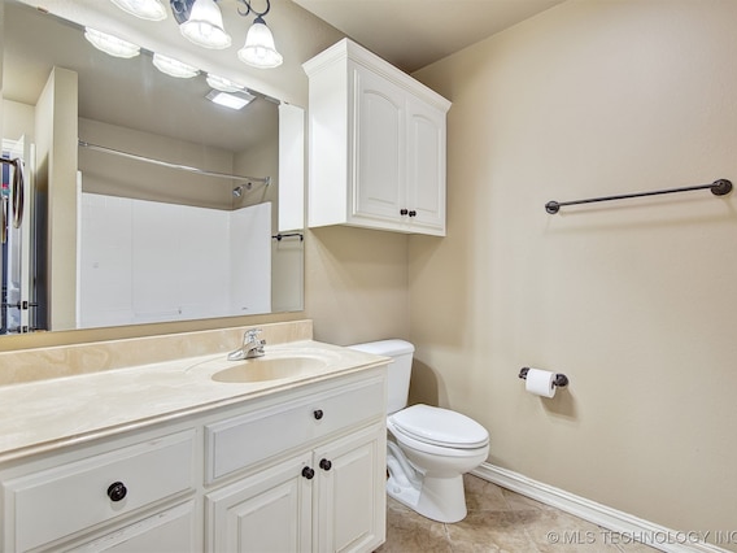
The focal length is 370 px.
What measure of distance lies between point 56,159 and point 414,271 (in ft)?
6.13

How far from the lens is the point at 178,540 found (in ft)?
3.02

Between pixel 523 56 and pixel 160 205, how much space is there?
76.9 inches

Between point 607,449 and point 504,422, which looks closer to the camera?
point 607,449

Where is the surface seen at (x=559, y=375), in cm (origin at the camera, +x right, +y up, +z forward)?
(96, -50, 183)

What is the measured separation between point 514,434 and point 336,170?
5.52 ft

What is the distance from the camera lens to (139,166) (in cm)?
136

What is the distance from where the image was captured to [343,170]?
171 cm

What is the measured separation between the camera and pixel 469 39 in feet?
6.93

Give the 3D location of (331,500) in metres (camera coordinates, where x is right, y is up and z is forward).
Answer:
(-0.13, -0.78, 1.27)

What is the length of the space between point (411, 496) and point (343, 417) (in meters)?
0.89

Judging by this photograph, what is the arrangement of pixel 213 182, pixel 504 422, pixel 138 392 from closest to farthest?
1. pixel 138 392
2. pixel 213 182
3. pixel 504 422

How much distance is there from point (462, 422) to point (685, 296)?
1.11 m

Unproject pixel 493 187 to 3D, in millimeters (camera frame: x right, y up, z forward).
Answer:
(715, 507, 2084)

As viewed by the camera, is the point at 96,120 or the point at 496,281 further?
the point at 496,281

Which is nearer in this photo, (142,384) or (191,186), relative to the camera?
(142,384)

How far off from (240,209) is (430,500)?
5.37 ft

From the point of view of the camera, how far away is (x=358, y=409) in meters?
1.36

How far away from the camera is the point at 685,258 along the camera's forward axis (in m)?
1.52

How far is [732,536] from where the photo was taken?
55.7 inches

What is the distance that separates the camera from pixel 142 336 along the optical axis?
52.8 inches

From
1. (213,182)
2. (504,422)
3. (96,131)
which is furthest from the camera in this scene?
(504,422)

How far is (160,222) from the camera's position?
4.59 ft
